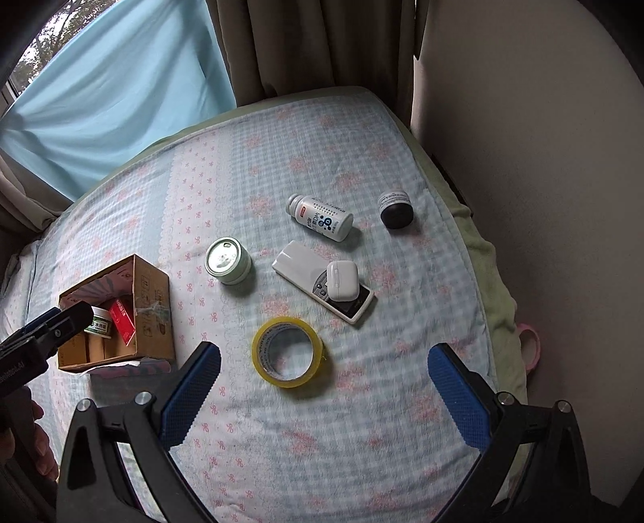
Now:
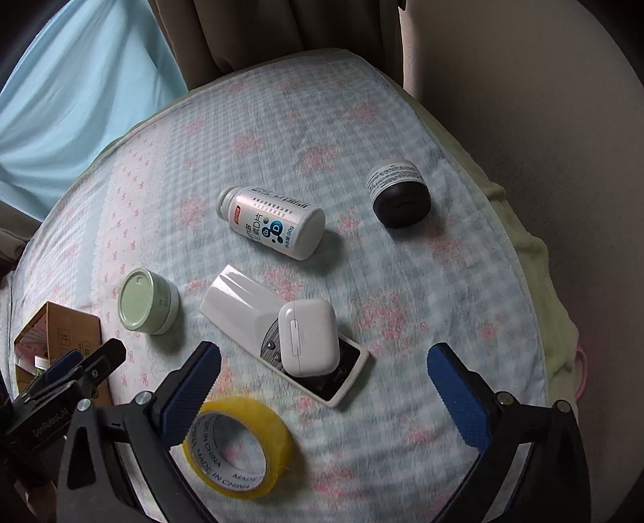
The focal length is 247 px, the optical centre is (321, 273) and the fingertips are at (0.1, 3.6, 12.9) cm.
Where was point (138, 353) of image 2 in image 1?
[210, 298]
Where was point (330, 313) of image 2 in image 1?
[356, 268]
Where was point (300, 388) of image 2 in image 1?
[334, 311]
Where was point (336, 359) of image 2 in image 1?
[357, 293]
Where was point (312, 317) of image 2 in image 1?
[346, 269]
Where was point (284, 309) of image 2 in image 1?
[331, 264]
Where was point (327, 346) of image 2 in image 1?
[353, 285]
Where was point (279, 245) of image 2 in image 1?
[327, 231]
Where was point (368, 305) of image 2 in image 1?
[375, 269]
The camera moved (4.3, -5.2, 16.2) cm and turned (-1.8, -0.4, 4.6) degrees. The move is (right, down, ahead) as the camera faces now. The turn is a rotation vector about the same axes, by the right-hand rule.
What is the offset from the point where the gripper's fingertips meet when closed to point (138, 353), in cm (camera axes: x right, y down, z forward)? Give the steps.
Match in image 1: (210, 298)
Lens distortion: too large to triangulate
Estimated depth ≈ 22.7 cm
Right of the camera ≈ -22.2 cm
Down from the camera ≈ 9.7 cm
From the fingertips = (right, down, depth) − fingertips = (-22.2, 9.7, 22.7) − (0.1, 3.6, 12.9) = (-22.3, 6.1, 9.8) cm
Would closing now pinch that exact spot? no
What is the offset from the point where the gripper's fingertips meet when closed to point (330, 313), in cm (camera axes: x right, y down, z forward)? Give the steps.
Match in image 1: (356, 268)
Lens distortion: small
Corrected for the turn = (356, 268) rotated by (1.8, 0.4, -4.6) degrees = (357, 257)
Disparity in y = 257 − 313 = -56 px
Pixels from centre = 257 − 273 = -16 px
Depth = (focal length × move down − pixels from centre × move ahead) ÷ disparity = (247 × (-5.2) − (-16) × 16.2) ÷ (-56) = (-1284.4 − (-259.2)) ÷ (-56) = -1025.2 ÷ (-56) = 18.3 cm
Right of the camera = (x − centre x) × depth ÷ focal length = (330 − 321) × 18.3 ÷ 247 = 0.7 cm
Down from the camera = (y − centre y) × depth ÷ focal length = (313 − 273) × 18.3 ÷ 247 = 3.0 cm
From the fingertips = (right, down, depth) − fingertips = (0.7, 3.0, 18.3) − (0.1, 3.6, 12.9) = (0.6, -0.6, 5.4) cm
Would closing now pinch that exact spot? no
